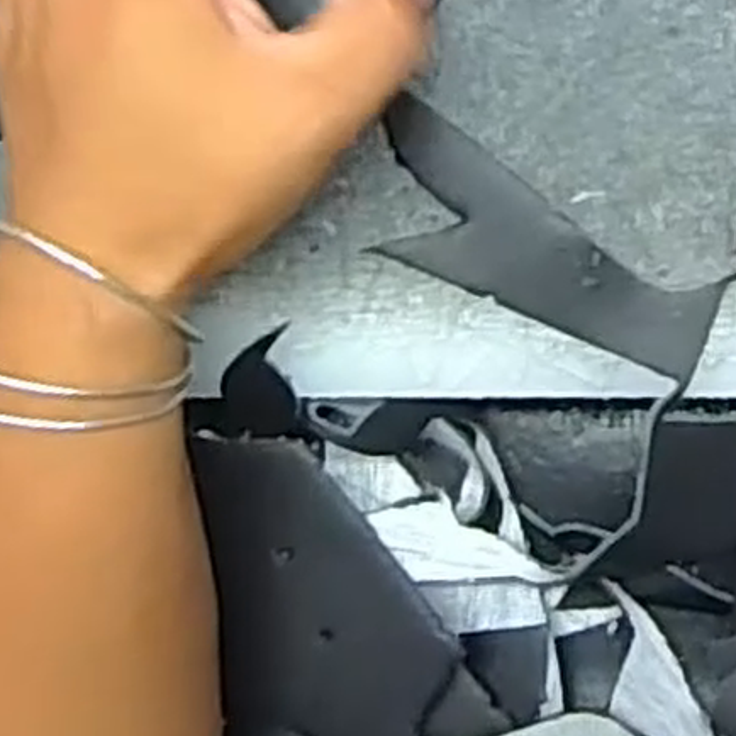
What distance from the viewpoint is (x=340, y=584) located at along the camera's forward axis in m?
0.36

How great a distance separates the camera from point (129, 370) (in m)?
0.31

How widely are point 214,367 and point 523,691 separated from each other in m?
0.13

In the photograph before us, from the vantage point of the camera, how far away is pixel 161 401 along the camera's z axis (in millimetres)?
321

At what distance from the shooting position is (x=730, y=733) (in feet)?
1.12

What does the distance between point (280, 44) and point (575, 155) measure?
8.4cm

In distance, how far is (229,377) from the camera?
351 millimetres

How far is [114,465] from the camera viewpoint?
1.027 feet

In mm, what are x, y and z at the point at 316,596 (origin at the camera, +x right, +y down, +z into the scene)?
(-14, 65, 359)

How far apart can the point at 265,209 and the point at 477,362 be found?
73 millimetres

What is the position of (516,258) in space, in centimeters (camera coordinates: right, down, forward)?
(4.0, -2.9, 32.7)

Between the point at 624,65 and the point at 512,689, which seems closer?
the point at 624,65

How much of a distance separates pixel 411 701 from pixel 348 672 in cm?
2.0

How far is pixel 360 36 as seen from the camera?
0.947 ft

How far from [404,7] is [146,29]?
59 mm

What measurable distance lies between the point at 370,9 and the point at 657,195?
3.48 inches

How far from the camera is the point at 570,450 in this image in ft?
1.20

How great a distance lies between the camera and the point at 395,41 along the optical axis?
0.29 m

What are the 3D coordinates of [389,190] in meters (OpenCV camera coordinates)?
(0.006, -0.048, 0.337)
